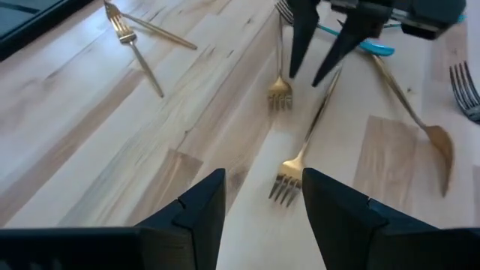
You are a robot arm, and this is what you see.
the gold spoon at (427, 128) horizontal side vs hand: right
the gold spoon at (427, 128) distance from viewpoint (centimeters): 23.5
